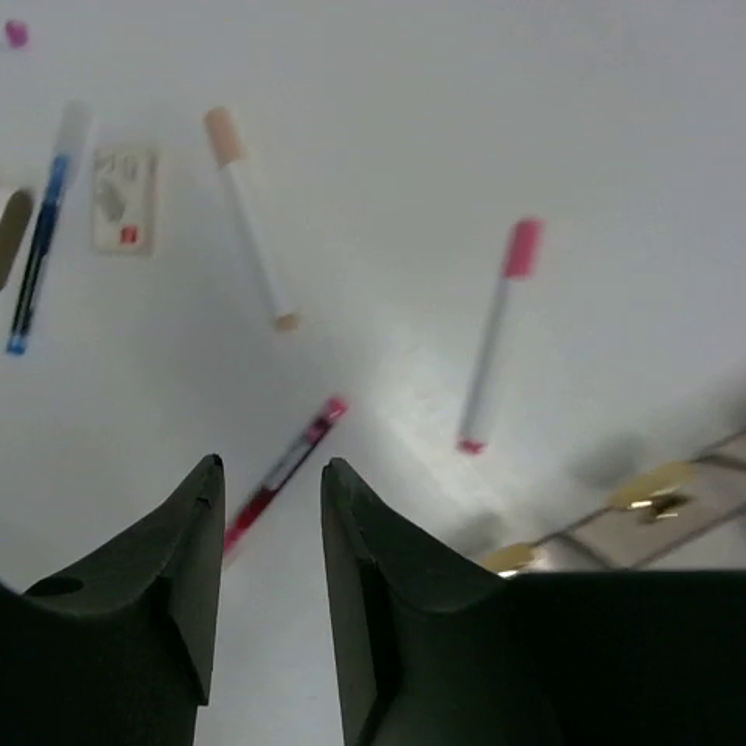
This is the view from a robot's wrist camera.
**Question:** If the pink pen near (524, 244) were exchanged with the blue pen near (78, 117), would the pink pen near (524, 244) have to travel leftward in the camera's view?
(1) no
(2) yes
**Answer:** (2) yes

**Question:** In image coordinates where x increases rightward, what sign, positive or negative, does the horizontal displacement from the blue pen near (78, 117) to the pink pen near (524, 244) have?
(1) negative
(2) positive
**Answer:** (2) positive

